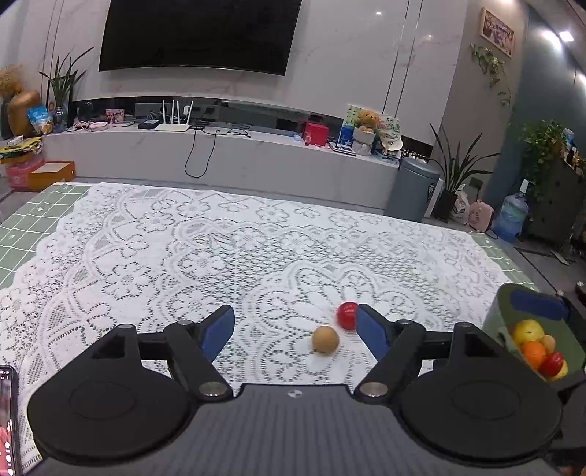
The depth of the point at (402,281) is 39 centimeters.
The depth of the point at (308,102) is 155 centimeters.
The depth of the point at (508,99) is 153 centimeters.
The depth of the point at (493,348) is 7 centimeters.
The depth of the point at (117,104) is 139 centimeters.
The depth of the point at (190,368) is 7 centimeters.
